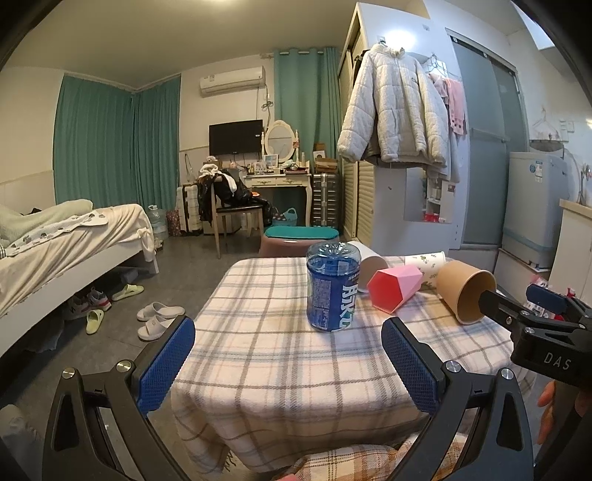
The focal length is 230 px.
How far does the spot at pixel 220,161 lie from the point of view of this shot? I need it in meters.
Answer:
approx. 2.731 meters
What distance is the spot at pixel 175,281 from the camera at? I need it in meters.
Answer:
approx. 1.559 meters
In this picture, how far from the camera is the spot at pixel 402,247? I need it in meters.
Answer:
approx. 1.327 meters
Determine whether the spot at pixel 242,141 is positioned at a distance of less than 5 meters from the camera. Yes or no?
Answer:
yes
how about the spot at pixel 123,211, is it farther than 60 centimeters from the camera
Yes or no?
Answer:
yes
